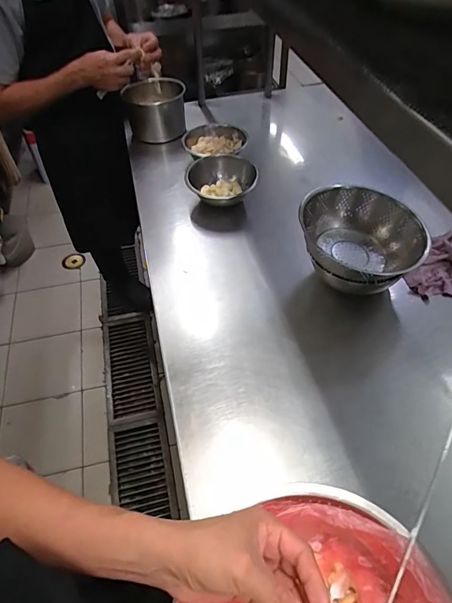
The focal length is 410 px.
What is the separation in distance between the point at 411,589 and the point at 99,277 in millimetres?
1833

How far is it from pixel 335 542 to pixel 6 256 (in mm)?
1868

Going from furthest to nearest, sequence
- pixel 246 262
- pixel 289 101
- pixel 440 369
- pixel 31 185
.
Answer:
pixel 31 185 > pixel 289 101 > pixel 246 262 > pixel 440 369

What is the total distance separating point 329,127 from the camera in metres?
1.270

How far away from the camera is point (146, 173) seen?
42.62 inches

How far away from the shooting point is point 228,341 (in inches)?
28.51

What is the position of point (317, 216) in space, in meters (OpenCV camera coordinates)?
(0.175, -0.163, 0.789)

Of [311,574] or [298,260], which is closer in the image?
[311,574]

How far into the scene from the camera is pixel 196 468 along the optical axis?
0.598 meters

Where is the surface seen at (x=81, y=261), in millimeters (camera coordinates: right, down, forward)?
(-738, -206, 2100)

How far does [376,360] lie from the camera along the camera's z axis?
0.699 metres

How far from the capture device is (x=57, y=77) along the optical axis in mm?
1011

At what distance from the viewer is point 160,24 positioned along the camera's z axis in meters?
1.596

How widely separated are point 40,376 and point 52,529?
147.9 centimetres

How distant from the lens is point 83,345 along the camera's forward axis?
177.3 centimetres

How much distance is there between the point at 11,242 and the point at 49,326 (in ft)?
1.587

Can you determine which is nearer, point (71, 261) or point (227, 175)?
point (227, 175)

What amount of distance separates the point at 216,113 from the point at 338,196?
76.1cm

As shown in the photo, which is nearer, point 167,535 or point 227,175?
point 167,535

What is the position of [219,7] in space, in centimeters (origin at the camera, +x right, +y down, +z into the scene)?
(-2.5, -119.9, 167.5)

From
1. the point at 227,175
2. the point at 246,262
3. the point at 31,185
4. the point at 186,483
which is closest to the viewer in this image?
the point at 186,483

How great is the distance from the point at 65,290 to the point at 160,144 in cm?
107.1

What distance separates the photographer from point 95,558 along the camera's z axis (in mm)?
330
